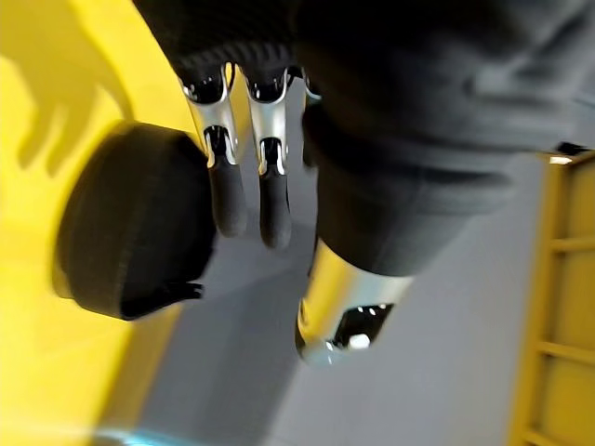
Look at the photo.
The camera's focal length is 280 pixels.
Relative to the camera, the point at (273,84) sits at a depth of twelve centimetres.
The point at (6,214) has a depth from the camera of twelve centimetres.
In camera coordinates, the point at (379,185) has a depth of six centimetres.
Measured from the camera, the closer of the point at (16,44) and the point at (56,106) is the point at (16,44).
A string stretched from the point at (273,84) to the point at (16,44) would measure nine centimetres.
A straight line from the point at (230,148) to the point at (56,106) would be eight centimetres long.
